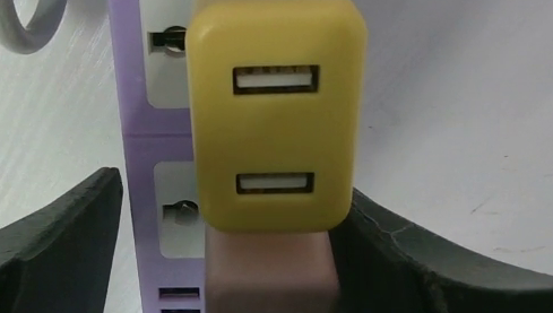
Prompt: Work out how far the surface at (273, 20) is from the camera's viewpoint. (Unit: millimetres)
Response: Looks like 66 mm.

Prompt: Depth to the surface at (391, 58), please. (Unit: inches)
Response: Roughly 6.0 in from the viewpoint.

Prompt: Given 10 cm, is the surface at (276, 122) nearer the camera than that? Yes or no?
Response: yes

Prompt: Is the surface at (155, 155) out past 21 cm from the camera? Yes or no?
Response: no

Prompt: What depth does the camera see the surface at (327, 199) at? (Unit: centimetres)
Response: 8.4 cm, roughly.

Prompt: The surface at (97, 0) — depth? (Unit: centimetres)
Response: It's about 13.2 cm away.

